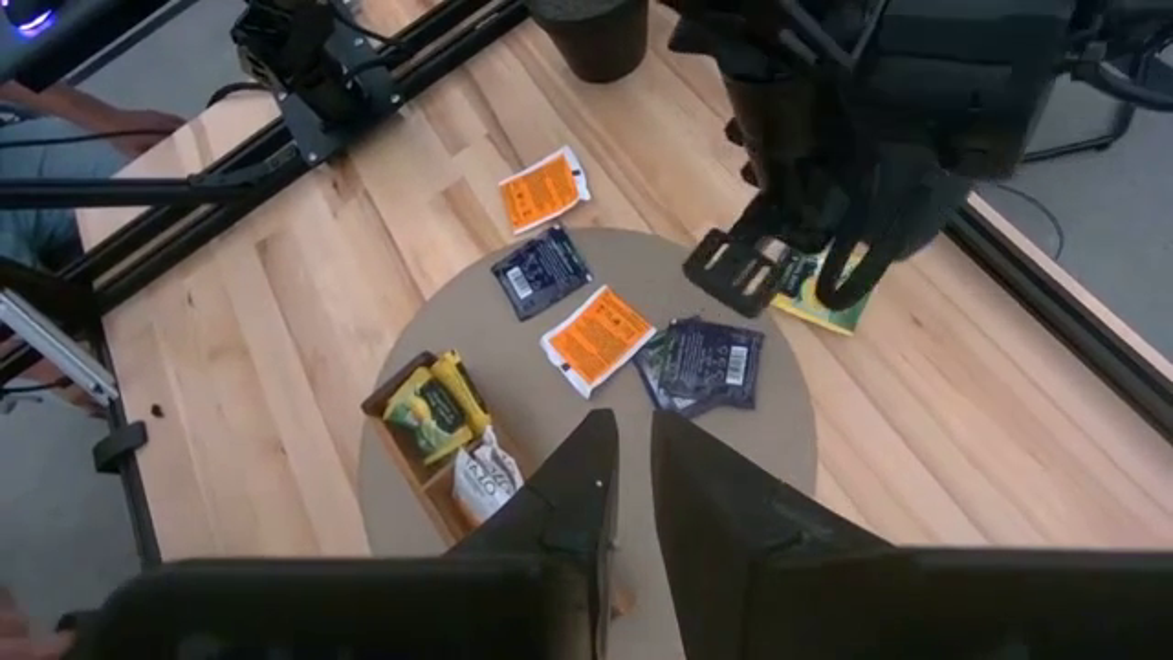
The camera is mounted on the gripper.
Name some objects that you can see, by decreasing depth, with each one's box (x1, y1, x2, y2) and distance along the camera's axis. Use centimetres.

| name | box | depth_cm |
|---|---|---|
| orange tea packet | [499, 147, 590, 235] | 56.1 |
| dark blue tea packet | [491, 226, 592, 321] | 53.3 |
| black cup | [526, 0, 649, 82] | 52.6 |
| round gray mat | [357, 229, 816, 660] | 50.3 |
| orange tea packet | [541, 286, 656, 398] | 50.0 |
| dark blue tea packet | [632, 326, 722, 418] | 48.3 |
| dark blue tea packet | [660, 319, 764, 409] | 46.9 |
| yellow tea packet | [383, 367, 473, 466] | 46.0 |
| yellow tea packet | [431, 350, 491, 438] | 44.3 |

